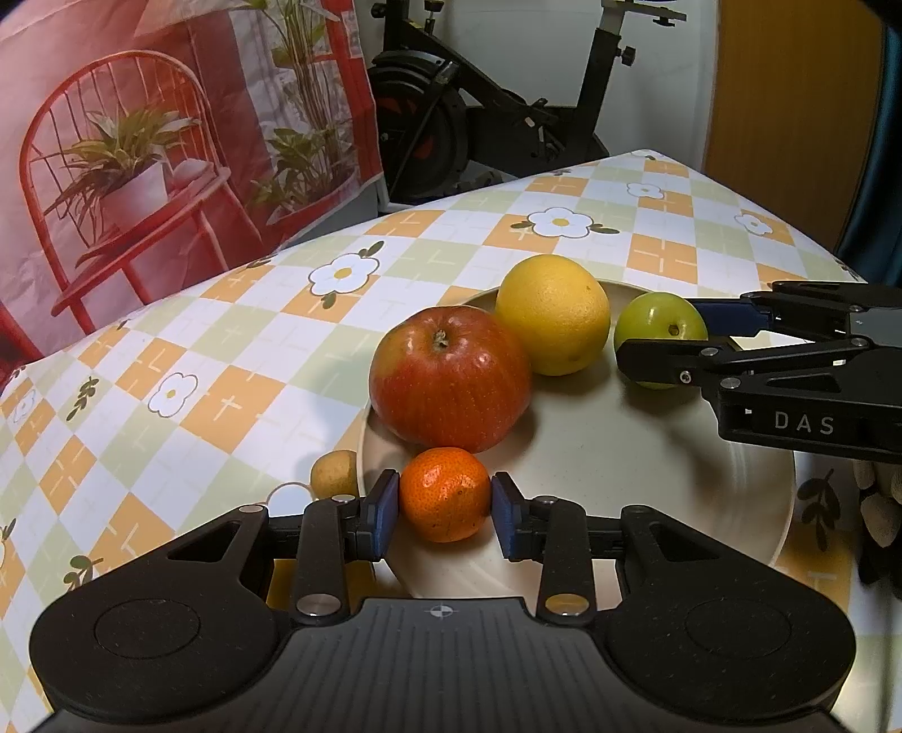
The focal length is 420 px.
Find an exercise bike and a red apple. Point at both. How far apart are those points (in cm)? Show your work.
Exercise bike: at (430, 133), depth ≈ 107.7 cm
Red apple: at (449, 375), depth ≈ 15.3 cm
Difference across the image ≈ 72.0 cm
Depth difference = 107.7 - 15.3 = 92.4 cm
Straight-line distance = √(difference across the image² + depth difference²) = √(72.0² + 92.4²) = 117.1 cm
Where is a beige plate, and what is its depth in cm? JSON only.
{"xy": [599, 441], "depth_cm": 18.3}
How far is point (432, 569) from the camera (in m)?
0.15
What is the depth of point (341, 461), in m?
0.17
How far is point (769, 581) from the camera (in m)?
0.05
